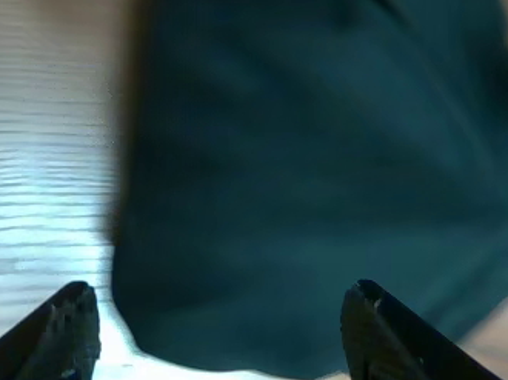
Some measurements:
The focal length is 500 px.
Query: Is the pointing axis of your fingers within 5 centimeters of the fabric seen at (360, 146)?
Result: no
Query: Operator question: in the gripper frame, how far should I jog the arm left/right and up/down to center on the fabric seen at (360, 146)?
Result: 6.1 centimeters to the right, 3.0 centimeters down
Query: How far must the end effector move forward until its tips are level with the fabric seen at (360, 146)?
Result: 12.1 centimeters
